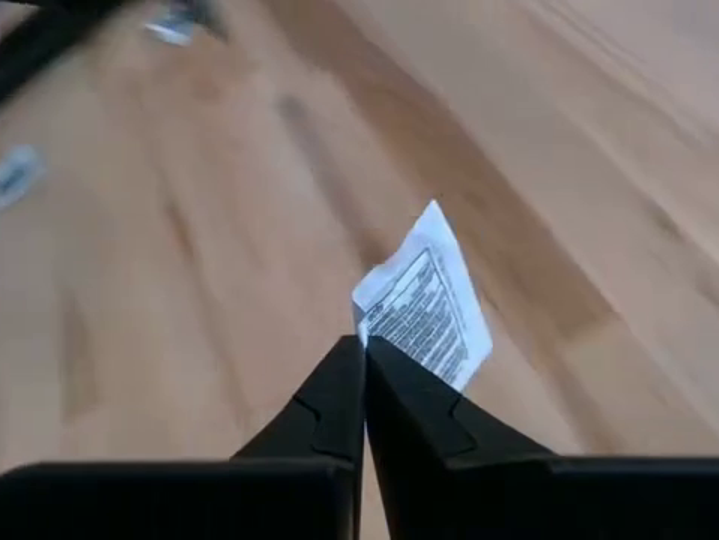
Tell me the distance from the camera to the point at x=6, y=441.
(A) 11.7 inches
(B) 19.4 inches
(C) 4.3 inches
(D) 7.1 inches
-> A
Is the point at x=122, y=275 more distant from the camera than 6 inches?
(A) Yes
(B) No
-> A
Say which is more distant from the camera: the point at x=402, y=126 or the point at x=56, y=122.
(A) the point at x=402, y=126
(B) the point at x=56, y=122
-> B
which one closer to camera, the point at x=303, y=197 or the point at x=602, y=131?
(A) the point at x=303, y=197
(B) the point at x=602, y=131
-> B
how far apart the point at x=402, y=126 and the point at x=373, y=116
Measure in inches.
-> 0.8 inches
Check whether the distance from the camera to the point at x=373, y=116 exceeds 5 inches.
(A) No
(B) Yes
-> B
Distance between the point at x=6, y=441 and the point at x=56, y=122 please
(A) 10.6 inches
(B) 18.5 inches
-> A
